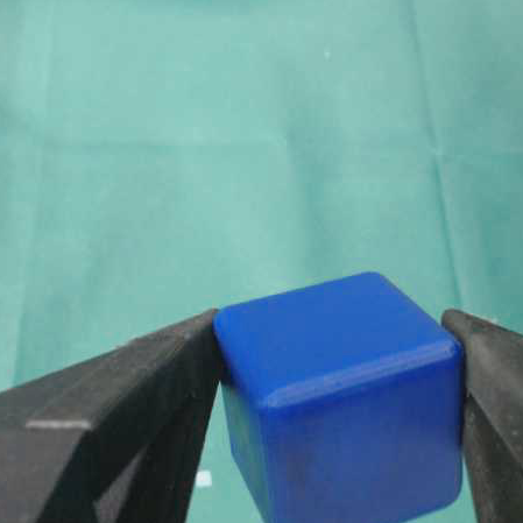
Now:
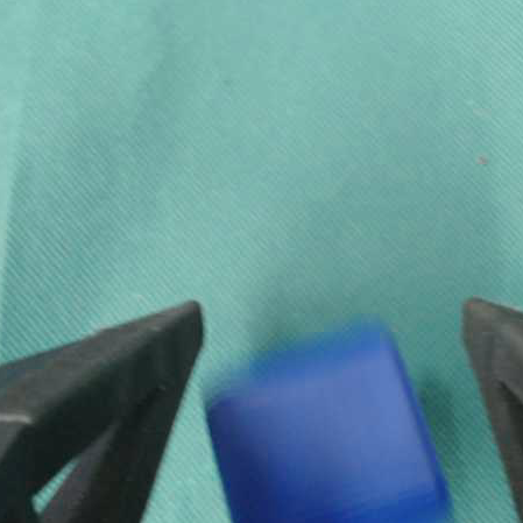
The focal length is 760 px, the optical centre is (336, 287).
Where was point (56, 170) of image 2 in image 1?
[28, 248]
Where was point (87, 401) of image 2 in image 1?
on the gripper
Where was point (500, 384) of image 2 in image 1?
on the gripper
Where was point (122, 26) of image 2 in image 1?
[62, 177]
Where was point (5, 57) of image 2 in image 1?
out of view
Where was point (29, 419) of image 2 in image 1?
on the gripper
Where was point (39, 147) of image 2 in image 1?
[19, 236]
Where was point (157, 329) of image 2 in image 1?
on the gripper
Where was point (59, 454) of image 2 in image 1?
on the gripper
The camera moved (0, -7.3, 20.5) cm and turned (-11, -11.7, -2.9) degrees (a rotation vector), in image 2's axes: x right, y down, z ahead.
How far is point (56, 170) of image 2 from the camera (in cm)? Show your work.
In image 1: (28, 248)
Lens distortion: small
Without the rotation = (28, 248) rotated by (11, 11.7, 2.9) degrees = (197, 93)
Disparity in x = 197 − 56 = 141 px
Pixels from centre = 197 − 336 = -139 px
Depth = (focal length × move right − pixels from centre × move ahead) / disparity = (760 × 0 − (-139) × 20.5) / 141 = (0 − (-2849.5)) / 141 = 2849.5 / 141 = 20.2 cm
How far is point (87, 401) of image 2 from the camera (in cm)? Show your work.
In image 1: it moves with the camera, so can't triangulate
Estimated depth ≈ 10.2 cm
